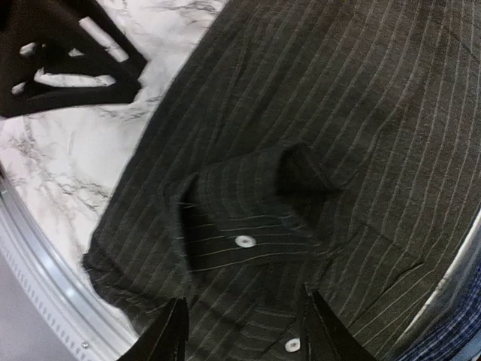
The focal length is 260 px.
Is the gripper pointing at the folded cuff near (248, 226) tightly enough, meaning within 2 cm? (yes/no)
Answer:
yes
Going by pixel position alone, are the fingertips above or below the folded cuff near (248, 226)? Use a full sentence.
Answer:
In the picture, the fingertips are below the folded cuff near (248, 226).
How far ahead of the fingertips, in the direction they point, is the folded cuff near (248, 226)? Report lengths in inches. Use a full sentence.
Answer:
The approach depth from the fingertips to the folded cuff near (248, 226) is about 2.5 in.
